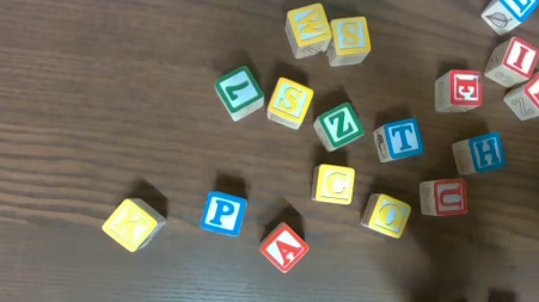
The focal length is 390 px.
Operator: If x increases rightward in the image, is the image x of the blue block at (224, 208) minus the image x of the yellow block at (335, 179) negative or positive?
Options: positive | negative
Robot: negative
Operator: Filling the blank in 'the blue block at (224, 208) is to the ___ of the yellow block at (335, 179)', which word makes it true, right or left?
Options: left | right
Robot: left
